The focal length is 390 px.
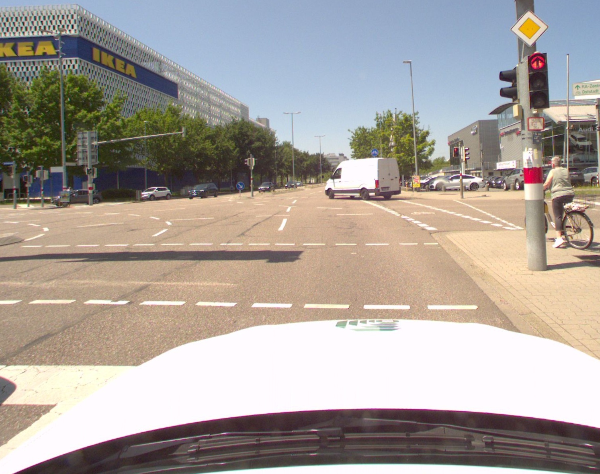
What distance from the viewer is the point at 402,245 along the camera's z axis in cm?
797

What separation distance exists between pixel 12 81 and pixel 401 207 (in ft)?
198

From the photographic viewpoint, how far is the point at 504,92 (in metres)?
5.58

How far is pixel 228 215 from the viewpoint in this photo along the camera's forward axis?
16693 mm

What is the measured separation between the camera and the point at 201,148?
194 ft

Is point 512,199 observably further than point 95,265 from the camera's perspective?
Yes

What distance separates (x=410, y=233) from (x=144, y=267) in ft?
19.0

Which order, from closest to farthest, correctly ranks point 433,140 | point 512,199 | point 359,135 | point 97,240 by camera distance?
point 97,240 → point 512,199 → point 433,140 → point 359,135

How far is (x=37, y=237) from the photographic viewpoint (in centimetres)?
1220

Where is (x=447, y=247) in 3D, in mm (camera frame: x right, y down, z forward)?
(2994, 242, 7621)

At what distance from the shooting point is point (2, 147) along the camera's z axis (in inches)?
1925

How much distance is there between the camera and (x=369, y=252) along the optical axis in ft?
24.9

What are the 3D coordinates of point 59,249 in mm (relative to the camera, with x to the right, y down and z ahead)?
(-5175, 187, 9731)

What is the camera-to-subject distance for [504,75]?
558 centimetres

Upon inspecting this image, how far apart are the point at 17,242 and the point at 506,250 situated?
1166 centimetres

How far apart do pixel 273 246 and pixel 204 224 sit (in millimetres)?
5471

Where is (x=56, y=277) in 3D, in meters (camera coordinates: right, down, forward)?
(-3.68, 0.55, 6.92)

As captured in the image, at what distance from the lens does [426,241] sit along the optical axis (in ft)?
27.7

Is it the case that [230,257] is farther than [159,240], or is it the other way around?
[159,240]

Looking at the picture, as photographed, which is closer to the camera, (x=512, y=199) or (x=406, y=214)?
(x=406, y=214)

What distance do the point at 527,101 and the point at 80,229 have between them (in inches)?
2018

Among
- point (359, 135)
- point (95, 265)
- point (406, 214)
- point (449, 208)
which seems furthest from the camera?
point (359, 135)

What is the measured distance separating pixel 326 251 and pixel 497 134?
7280 centimetres
